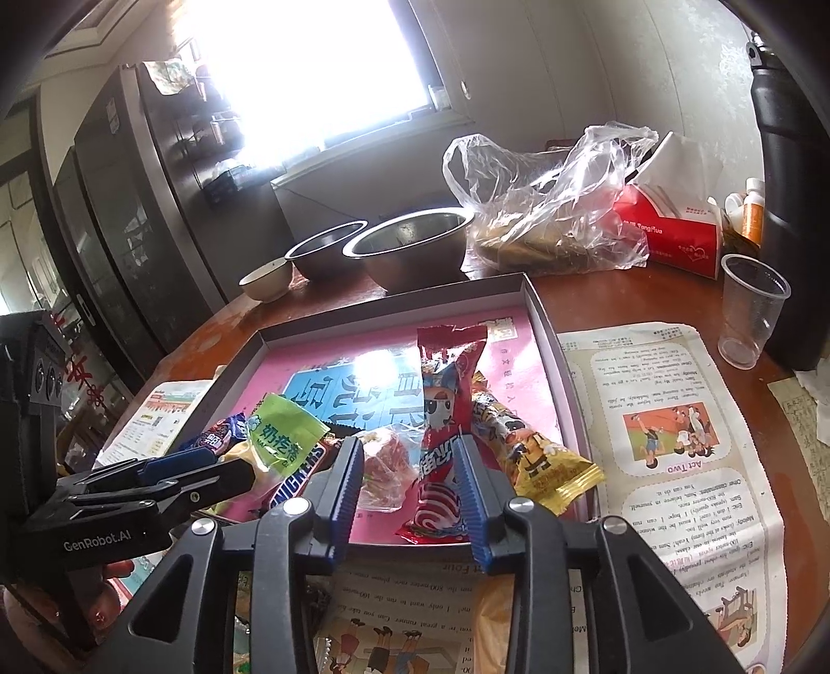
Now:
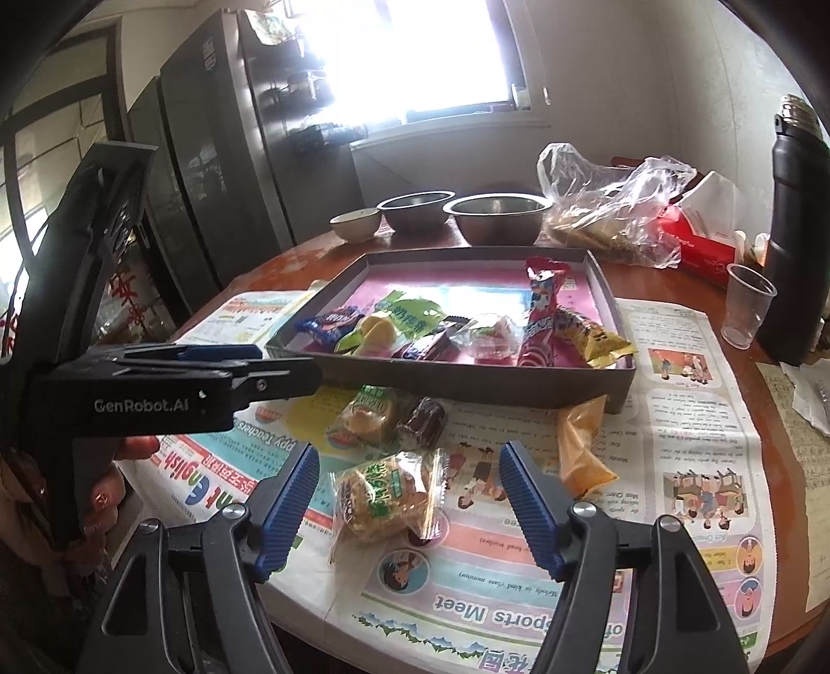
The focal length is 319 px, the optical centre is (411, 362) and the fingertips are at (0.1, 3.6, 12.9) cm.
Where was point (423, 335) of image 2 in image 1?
[298, 466]
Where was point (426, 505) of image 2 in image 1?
out of view
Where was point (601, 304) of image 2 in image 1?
[548, 358]
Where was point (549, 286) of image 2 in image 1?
[450, 383]
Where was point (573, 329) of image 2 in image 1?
[497, 445]
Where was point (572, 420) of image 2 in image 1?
[488, 615]
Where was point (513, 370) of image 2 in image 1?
[399, 548]
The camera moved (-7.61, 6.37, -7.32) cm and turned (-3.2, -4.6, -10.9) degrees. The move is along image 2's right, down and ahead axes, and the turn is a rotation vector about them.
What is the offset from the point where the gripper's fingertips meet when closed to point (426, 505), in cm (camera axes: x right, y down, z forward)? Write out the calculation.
In image 1: out of view, so can't triangulate
Estimated depth ≈ 14.4 cm
Right of the camera ≈ 0.7 cm
Down from the camera ≈ 7.0 cm
From the fingertips = (right, down, depth) − fingertips = (0.7, 7.0, 14.4) − (0.1, 3.6, 12.9) = (0.6, 3.4, 1.5) cm
Between the fingers? no
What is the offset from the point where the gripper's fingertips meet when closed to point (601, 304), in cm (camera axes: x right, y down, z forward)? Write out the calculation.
In image 1: (548, 358)
Lens distortion: too large to triangulate
Estimated depth ≈ 26.6 cm
Right of the camera ≈ 18.4 cm
Down from the camera ≈ -5.7 cm
From the fingertips = (right, down, depth) − fingertips = (18.4, -5.7, 26.6) − (0.1, 3.6, 12.9) = (18.3, -9.3, 13.7) cm
Between the fingers? no
